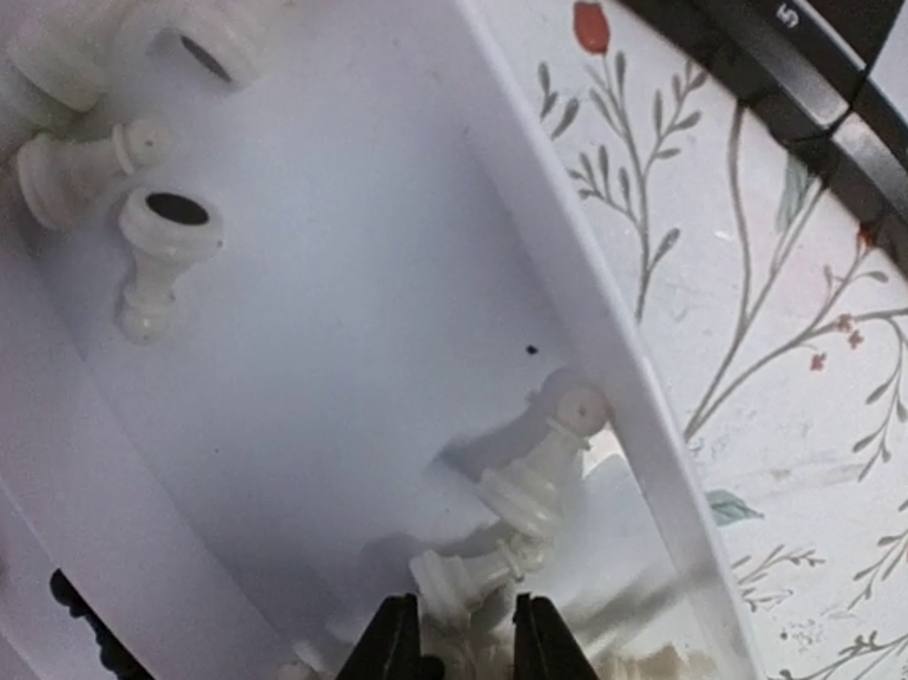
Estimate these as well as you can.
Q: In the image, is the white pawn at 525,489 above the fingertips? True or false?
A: True.
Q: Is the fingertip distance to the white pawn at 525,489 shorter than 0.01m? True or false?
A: False.
